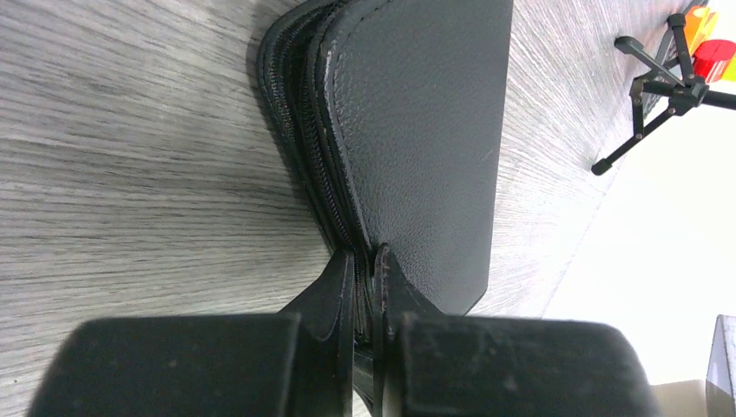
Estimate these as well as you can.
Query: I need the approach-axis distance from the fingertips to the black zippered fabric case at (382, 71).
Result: Around 0.032 meters to go.
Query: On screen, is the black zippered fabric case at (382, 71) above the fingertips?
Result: Yes.
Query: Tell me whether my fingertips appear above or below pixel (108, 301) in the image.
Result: In the image, the fingertips are above pixel (108, 301).
